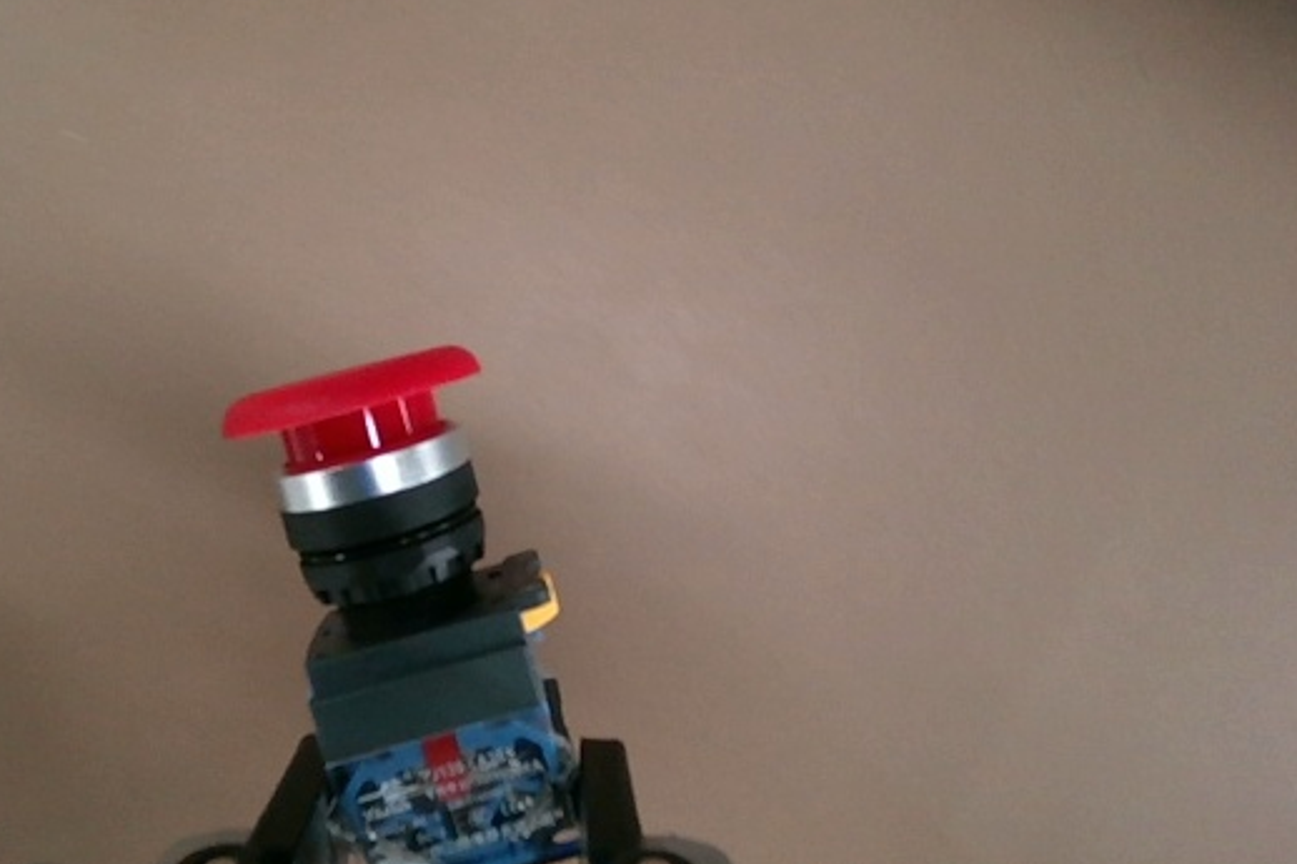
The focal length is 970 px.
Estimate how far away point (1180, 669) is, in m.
0.395
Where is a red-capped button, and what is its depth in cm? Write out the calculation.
Position in the image: (356, 414)
Edges: (345, 372), (366, 457)
Size in pixels = √((366 - 345)² + (457 - 372)²) = 88 px
True size ≈ 1.3 cm
Depth = focal length × true size / size in pixels = 970 × 1.3 / 88 = 14.3 cm
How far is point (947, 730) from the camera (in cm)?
39.3
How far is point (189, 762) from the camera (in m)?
0.382
